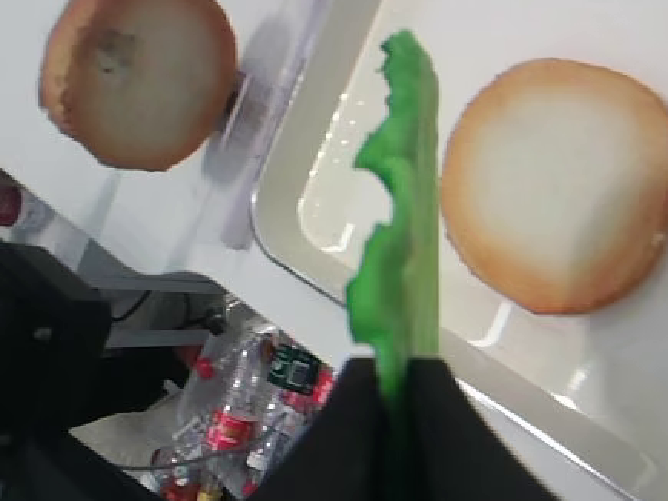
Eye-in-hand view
**For this image, determine the depth of the spot at pixel x=188, y=351. Give it in mm.**
1423

**quick q: the spot at pixel x=128, y=62 farther from cam than the spot at pixel x=621, y=189? (yes/no)**
Yes.

**Work out how far the spot at pixel x=267, y=103 is from the camera's viewpoint. Give it in mm.**
387

**how far away is the spot at pixel x=22, y=169 from the camera in this shot
Give it in mm.**
517

**Find the depth of the spot at pixel x=639, y=86. Give it in mm.**
265

